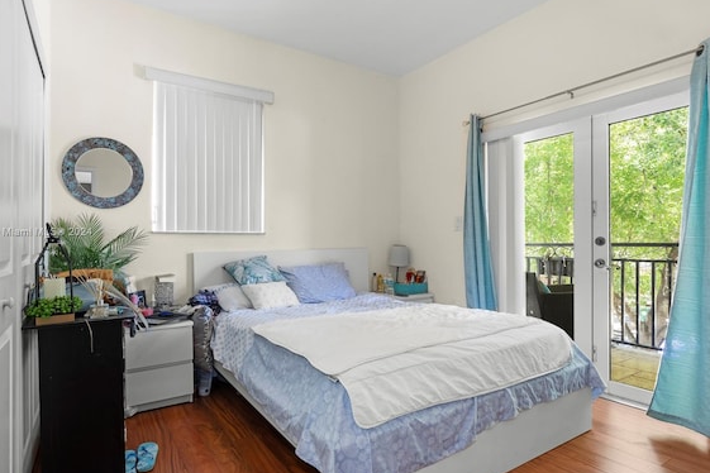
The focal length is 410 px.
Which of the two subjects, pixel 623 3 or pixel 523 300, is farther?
pixel 523 300

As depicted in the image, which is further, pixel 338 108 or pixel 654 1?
pixel 338 108

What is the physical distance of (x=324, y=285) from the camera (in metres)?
3.57

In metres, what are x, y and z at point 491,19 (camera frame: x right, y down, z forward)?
(1.15, -1.84, 3.48)

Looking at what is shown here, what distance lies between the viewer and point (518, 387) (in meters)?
2.01

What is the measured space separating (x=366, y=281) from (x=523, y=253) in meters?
1.55

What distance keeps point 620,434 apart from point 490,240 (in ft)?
5.63

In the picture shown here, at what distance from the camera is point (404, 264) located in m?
4.42

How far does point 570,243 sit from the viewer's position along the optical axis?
3.27 metres

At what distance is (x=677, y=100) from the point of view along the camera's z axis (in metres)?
2.67

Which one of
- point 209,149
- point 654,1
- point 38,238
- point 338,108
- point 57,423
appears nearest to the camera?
point 57,423

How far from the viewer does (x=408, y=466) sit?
1564mm

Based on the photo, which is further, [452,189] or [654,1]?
[452,189]

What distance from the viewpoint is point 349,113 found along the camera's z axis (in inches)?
170

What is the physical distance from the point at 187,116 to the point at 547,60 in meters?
2.95

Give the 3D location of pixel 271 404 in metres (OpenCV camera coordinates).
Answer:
(-0.40, 0.80, 1.92)

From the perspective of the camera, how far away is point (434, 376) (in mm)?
1740

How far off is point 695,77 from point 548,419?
2098 mm

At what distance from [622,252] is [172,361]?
10.6 feet

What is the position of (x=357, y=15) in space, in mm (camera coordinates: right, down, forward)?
(16, -1832, 3355)

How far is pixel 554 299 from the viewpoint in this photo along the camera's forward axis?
3.40 metres

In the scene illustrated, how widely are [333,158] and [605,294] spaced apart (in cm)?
265

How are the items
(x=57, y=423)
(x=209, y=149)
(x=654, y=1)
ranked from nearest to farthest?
1. (x=57, y=423)
2. (x=654, y=1)
3. (x=209, y=149)
